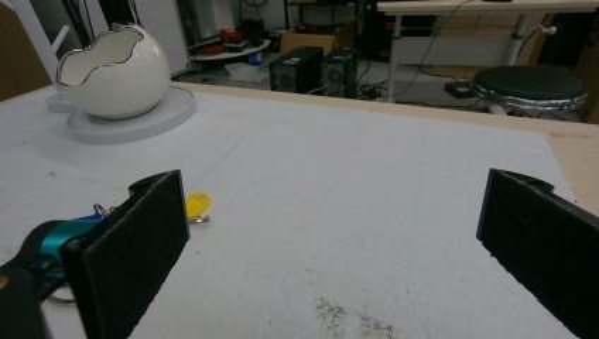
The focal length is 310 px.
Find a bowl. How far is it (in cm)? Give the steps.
Position in the image: (113, 75)
Endpoints: (72, 102), (162, 50)
Apparent span = sqrt((162 - 72)^2 + (102 - 50)^2) = 104 px
Real span ≈ 12.5 cm
Depth = focal length * real span / apparent span = 310 * 12.5 / 104 = 37.3 cm
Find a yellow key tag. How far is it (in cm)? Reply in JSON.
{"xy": [198, 201], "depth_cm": 27.1}
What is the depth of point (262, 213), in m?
0.258
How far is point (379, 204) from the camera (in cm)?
25.9
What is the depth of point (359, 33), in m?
2.729
